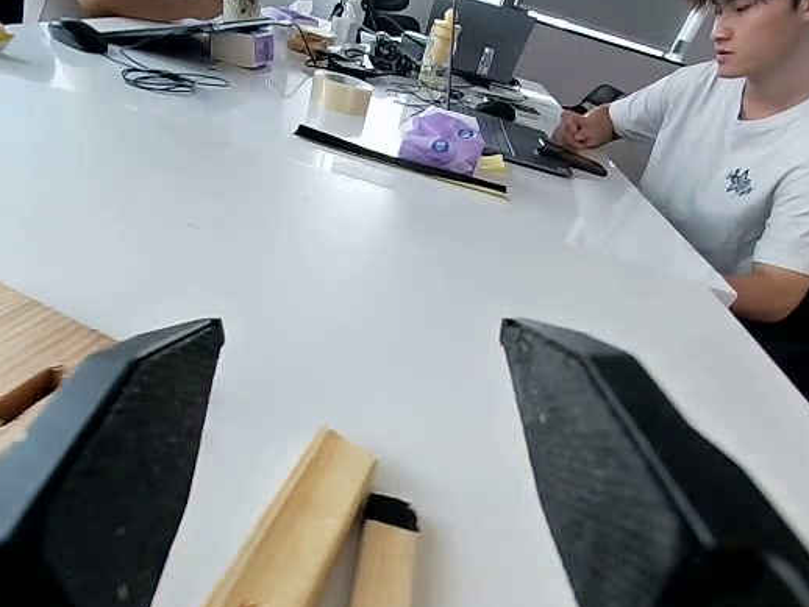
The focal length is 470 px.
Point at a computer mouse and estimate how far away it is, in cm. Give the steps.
Location: (80, 36)
Opposite edges: (51, 23), (107, 46)
Size in pixels = √((107 − 51)² + (46 − 23)²) = 61 px
Actual size ≈ 8.9 cm
Distance from the camera = focal length × actual size / size in pixels = 470 × 8.9 / 61 = 68.6 cm
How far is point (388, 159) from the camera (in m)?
0.587
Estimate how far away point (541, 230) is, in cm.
51.3
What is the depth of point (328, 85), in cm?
68.5
